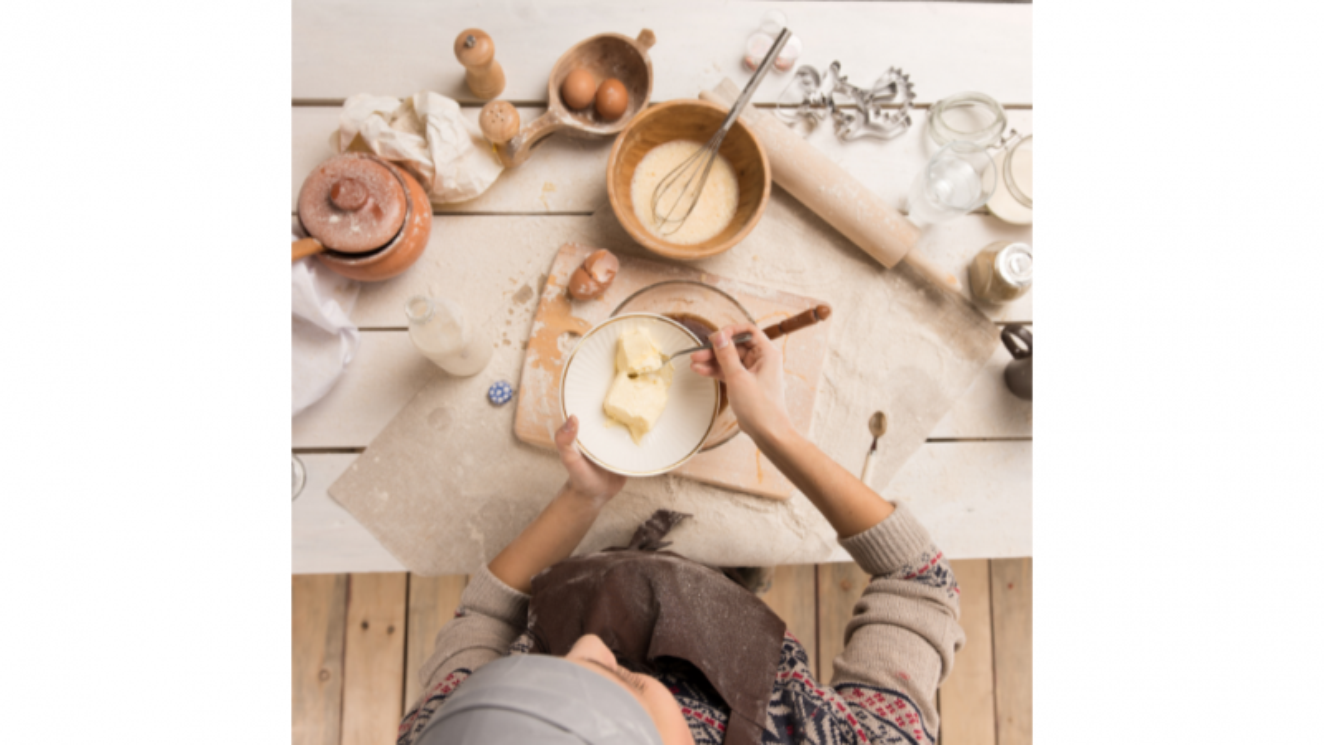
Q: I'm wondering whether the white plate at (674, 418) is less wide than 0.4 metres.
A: Yes.
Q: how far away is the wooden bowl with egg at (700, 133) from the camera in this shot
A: 1.011 metres.
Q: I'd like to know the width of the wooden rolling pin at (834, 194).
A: 0.064 metres.
